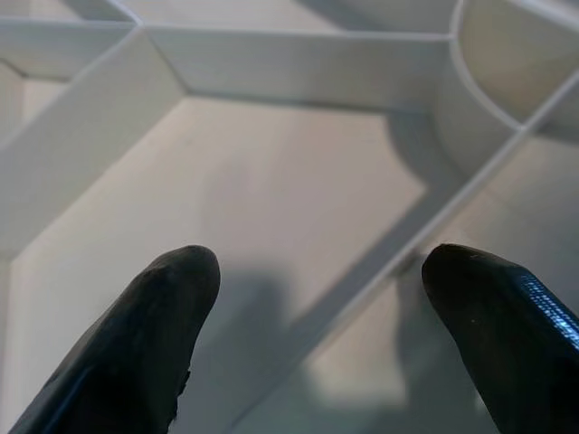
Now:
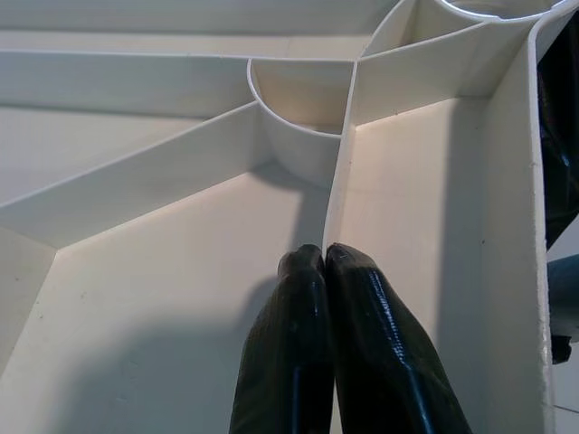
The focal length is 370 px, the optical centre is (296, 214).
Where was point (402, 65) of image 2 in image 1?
out of view
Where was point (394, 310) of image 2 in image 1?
on the gripper
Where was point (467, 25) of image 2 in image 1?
out of view
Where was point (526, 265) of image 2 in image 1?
out of view
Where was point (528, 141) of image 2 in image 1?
out of view
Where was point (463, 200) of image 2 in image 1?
out of view
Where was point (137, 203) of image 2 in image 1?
out of view
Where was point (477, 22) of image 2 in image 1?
out of view
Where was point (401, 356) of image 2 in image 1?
on the gripper
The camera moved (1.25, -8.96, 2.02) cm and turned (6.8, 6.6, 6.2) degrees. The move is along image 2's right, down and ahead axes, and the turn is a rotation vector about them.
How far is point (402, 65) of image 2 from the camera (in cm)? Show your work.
Same point in image 1: out of view, so can't triangulate
Estimated depth ≈ 13.0 cm
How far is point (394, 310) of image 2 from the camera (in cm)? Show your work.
Same point in image 1: it moves with the camera, so can't triangulate
Estimated depth ≈ 6.7 cm
